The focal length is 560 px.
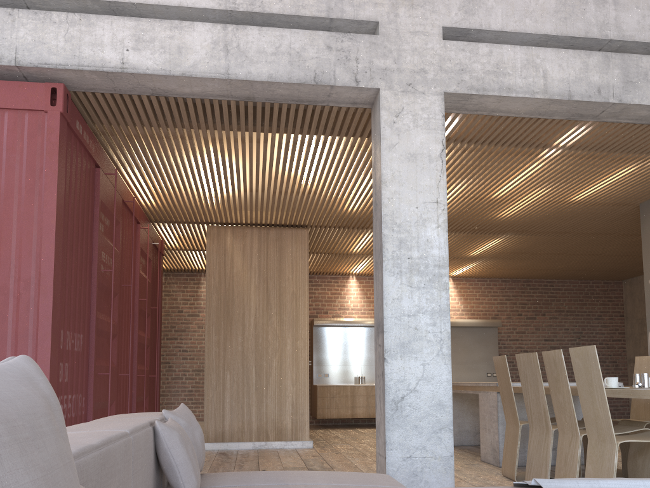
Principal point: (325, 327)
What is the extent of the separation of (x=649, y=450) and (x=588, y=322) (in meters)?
9.41

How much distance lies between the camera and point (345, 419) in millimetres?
12027

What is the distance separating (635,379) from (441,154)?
7.73 feet

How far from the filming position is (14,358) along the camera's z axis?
2.55 feet

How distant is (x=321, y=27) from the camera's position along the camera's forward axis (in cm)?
452

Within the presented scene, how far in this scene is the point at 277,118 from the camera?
4910mm

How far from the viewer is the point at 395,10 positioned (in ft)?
14.7

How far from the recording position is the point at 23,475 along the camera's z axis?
0.55 m

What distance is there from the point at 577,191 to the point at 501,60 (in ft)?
9.53

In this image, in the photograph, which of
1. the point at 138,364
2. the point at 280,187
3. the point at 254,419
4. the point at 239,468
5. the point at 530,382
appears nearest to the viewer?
the point at 530,382

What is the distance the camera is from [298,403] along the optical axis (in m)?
7.97

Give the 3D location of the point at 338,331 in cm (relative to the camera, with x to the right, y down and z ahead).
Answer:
(29, 7, 1175)

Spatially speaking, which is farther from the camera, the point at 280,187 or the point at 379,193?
the point at 280,187

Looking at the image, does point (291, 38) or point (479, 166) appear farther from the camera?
point (479, 166)

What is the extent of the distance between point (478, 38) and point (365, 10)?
997mm

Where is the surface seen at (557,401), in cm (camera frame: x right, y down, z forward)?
(189, 60, 453)

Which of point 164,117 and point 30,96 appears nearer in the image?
point 30,96

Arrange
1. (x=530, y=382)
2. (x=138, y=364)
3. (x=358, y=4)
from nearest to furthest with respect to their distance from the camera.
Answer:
(x=358, y=4), (x=530, y=382), (x=138, y=364)

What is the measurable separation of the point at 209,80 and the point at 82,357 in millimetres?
2534

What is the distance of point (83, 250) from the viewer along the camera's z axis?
4860 mm

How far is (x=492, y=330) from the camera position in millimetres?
12199

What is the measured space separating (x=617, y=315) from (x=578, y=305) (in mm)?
1005

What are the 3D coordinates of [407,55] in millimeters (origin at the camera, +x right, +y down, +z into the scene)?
(664, -2180, 4460)
